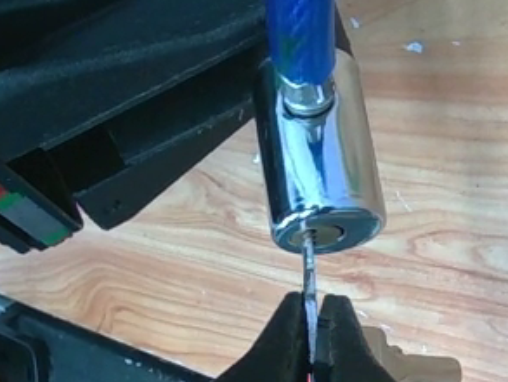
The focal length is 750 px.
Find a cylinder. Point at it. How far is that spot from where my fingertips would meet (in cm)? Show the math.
Where the fingertips would meet: at (321, 319), depth: about 14.9 cm
Cylinder: at (319, 169), depth: about 15.0 cm
Forward = object depth - fingertip depth = 15.0 - 14.9 = 0.1 cm
Right of the fingertips: about 0.0 cm
Down from the fingertips: about -3.0 cm
Distance = sqrt(forward^2 + right^2 + down^2) = sqrt(0.1^2 + 0.0^2 + (-3.0)^2) = 3.0 cm
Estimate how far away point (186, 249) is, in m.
0.329
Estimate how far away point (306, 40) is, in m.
0.134
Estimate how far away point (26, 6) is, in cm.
15.6
